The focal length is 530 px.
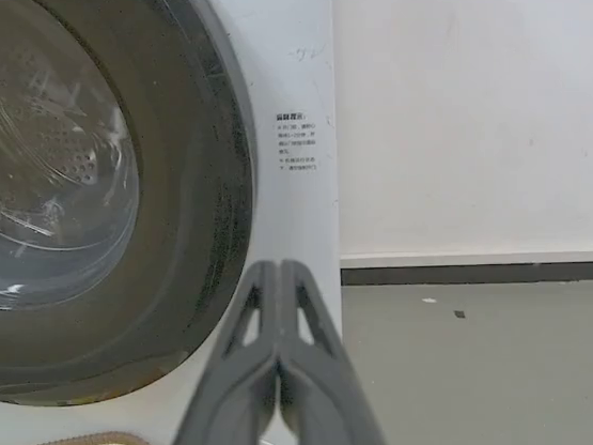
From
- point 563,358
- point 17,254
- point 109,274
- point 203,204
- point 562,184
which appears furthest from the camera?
point 562,184

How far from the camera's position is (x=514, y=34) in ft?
2.764

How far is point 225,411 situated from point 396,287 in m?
1.014

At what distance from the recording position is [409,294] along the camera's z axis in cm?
103.1

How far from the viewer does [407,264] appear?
1.024 meters

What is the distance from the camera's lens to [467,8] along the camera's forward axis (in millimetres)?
830

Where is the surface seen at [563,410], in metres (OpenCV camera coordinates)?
(0.377, 0.266, 0.747)

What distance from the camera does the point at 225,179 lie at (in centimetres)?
37.7

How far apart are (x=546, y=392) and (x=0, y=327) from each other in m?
0.731

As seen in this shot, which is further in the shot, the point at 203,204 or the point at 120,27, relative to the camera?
the point at 203,204

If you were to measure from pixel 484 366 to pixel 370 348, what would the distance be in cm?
18.3

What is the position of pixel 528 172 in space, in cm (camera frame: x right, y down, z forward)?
(39.9, -8.5, 93.5)

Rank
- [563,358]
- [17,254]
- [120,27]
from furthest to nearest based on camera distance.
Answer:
[563,358] > [17,254] > [120,27]

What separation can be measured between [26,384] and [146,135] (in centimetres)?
29.0

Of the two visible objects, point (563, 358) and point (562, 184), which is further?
point (562, 184)

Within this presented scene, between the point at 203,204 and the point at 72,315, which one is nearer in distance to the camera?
the point at 203,204

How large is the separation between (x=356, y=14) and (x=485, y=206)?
40.6 centimetres

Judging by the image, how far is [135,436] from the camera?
561 mm

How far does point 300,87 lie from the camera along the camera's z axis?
394 millimetres

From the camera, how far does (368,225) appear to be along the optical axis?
1001 millimetres

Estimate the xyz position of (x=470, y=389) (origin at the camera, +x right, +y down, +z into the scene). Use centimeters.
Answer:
(26.2, 25.3, 79.7)

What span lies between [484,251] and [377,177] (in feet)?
0.830

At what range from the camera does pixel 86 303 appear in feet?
1.540
